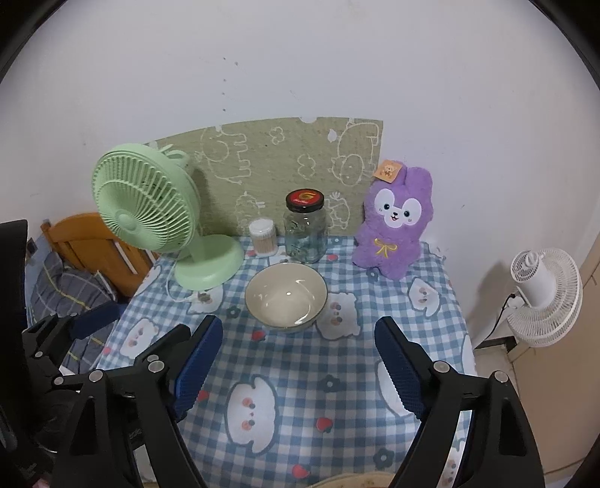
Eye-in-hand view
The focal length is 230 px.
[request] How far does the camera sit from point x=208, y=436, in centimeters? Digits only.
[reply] 23.9
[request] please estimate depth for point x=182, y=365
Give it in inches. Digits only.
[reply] 2.8
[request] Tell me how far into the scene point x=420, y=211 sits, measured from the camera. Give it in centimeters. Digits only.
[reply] 37.1
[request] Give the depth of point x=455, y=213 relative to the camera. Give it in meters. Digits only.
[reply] 0.454
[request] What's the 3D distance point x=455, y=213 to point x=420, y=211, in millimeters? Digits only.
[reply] 177
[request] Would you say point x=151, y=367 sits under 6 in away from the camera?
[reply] yes
